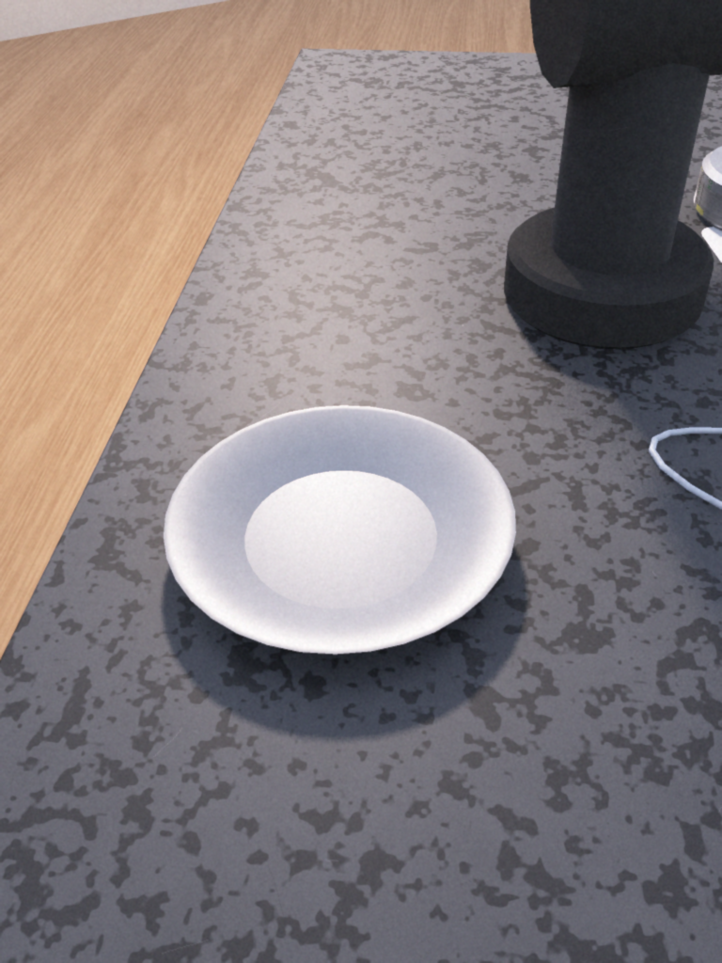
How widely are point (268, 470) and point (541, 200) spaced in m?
0.34

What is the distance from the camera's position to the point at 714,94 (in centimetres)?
81.5

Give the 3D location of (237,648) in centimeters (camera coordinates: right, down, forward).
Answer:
(-5.0, 6.8, 38.8)

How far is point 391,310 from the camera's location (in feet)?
1.88

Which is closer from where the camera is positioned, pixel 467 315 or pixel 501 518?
pixel 501 518

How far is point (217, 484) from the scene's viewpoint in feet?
1.45

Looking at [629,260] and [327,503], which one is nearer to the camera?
[327,503]

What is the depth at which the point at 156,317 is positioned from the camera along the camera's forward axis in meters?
1.84

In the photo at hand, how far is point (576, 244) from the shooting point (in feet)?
1.74

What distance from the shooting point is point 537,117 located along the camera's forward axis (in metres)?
0.79

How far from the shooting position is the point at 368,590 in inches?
15.91

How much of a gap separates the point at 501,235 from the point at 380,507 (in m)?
0.28

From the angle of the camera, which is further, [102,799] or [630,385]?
[630,385]

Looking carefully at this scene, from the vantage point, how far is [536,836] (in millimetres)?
326

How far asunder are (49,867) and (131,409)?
250mm

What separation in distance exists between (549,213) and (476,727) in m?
0.35

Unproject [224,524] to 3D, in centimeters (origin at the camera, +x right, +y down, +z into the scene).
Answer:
(-6.1, 1.9, 42.8)
